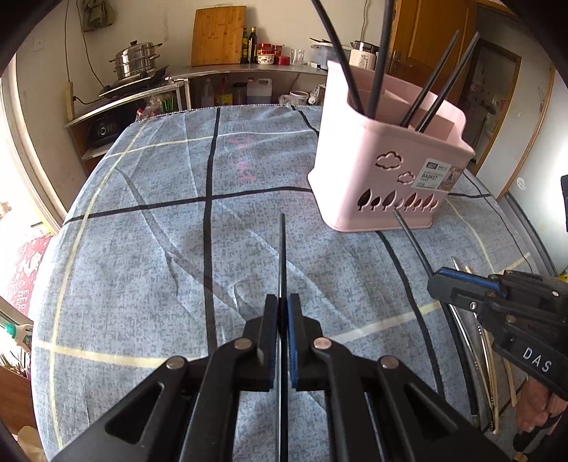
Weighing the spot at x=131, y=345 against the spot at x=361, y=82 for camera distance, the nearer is the spot at x=131, y=345.
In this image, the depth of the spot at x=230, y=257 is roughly 17.0 cm.
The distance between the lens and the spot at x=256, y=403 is 10.8 cm.
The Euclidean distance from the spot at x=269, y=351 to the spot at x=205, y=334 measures 7.5 cm.
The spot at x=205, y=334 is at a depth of 13.2 cm.
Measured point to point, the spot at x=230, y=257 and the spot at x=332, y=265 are 8.2 cm apart.
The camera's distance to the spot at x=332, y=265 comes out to 17.3 cm.
